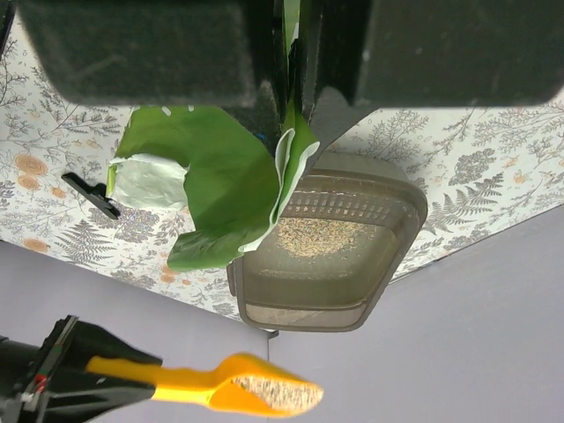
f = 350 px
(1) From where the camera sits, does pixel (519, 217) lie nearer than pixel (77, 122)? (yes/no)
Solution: no
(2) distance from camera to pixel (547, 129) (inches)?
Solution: 17.1 in
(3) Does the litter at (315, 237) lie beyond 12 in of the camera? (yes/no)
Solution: yes
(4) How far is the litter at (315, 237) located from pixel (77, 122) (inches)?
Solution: 14.9 in
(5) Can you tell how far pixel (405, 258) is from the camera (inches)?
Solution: 26.0 in
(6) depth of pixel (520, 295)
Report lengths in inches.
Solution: 22.2 in
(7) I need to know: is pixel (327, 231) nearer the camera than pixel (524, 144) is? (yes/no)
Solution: no
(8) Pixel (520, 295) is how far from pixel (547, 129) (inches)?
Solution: 11.0 in
